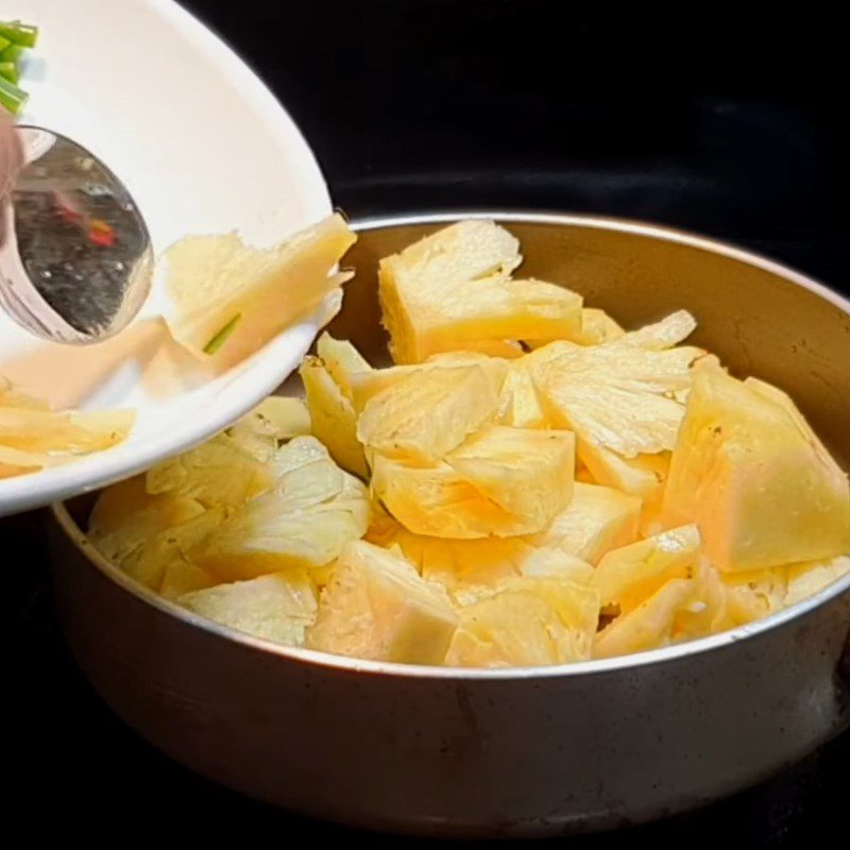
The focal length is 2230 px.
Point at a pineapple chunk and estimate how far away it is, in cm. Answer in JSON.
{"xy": [466, 293], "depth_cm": 61.3}
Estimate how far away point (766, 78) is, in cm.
69.3
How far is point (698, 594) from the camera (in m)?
0.520
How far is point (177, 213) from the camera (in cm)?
57.3
